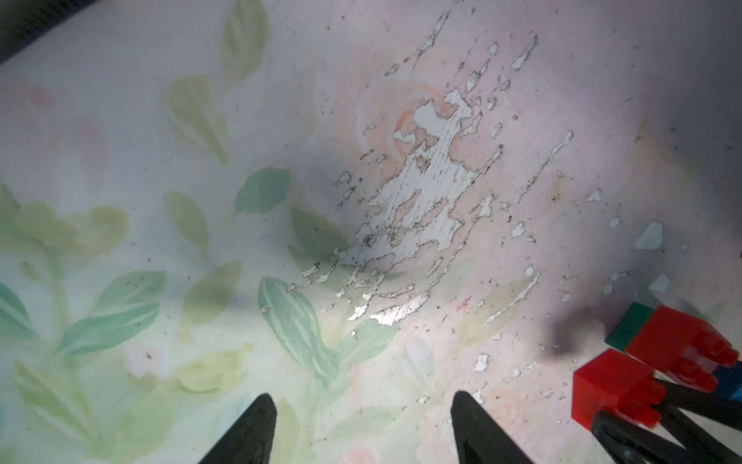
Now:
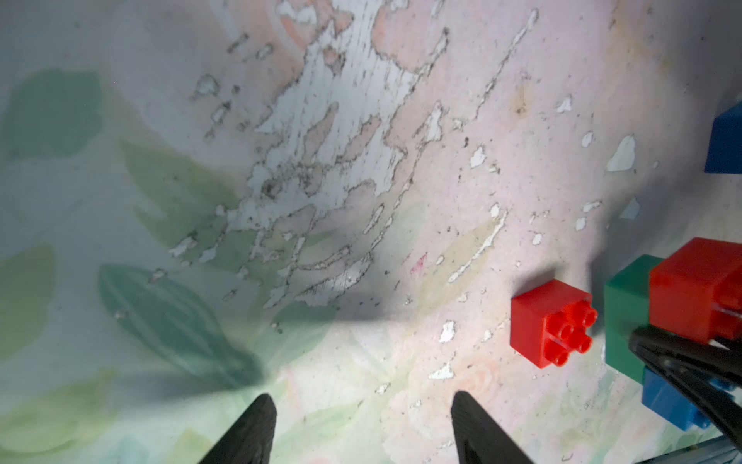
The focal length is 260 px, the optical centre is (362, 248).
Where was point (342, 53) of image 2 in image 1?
[428, 160]
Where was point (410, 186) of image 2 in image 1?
[463, 247]
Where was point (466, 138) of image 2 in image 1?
[510, 216]
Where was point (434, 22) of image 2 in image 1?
[493, 140]
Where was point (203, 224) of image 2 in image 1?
[324, 258]
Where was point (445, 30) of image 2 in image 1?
[500, 145]
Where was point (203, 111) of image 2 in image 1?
[339, 191]
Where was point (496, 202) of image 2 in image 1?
[531, 264]
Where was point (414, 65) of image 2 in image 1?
[476, 167]
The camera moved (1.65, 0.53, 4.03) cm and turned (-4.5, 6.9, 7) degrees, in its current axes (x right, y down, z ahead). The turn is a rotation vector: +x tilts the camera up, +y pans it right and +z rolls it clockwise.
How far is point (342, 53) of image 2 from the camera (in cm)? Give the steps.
Same point in image 1: (428, 160)
Lens distortion: small, but non-square pixels can throw off triangulation
Depth ~ 7.9 cm
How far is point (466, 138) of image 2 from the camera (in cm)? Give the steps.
Same point in image 1: (510, 216)
Lens distortion: small
Without the rotation = (510, 216) rotated by (4.5, -6.9, -7) degrees = (467, 182)
Disparity in y = 182 - 138 = 44 px
Pixels from centre = 182 - 248 = -66 px
Depth = (focal length * move down - pixels from centre * move ahead) / disparity = (260 * 0.53 - (-66) * 4.03) / 44 = (137.8 - (-265.98)) / 44 = 403.78 / 44 = 9.2 cm
